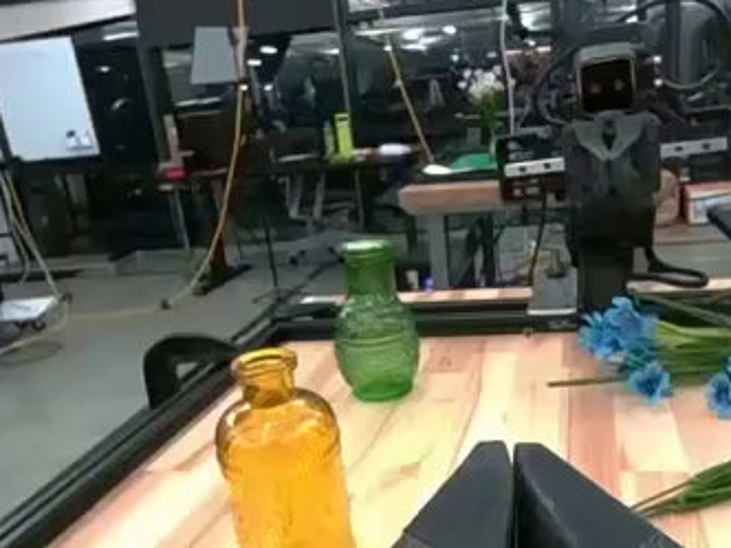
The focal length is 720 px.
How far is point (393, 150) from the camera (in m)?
4.616
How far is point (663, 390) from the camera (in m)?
0.564
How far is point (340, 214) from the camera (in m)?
5.198
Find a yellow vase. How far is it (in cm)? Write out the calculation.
Location: (276, 432)
Endpoints: (227, 483), (339, 461)
Size in the image = √((339 - 227)² + (483 - 461)²) = 114 px
Actual size ≈ 5.8 cm
Distance = focal length × actual size / size in the image = 720 × 5.8 / 114 = 36.6 cm
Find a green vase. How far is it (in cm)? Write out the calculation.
Location: (379, 351)
Endpoints: (376, 240), (376, 401)
Size in the image = 401 - 240 = 161 px
Actual size ≈ 14.0 cm
Distance = focal length × actual size / size in the image = 720 × 14.0 / 161 = 62.6 cm
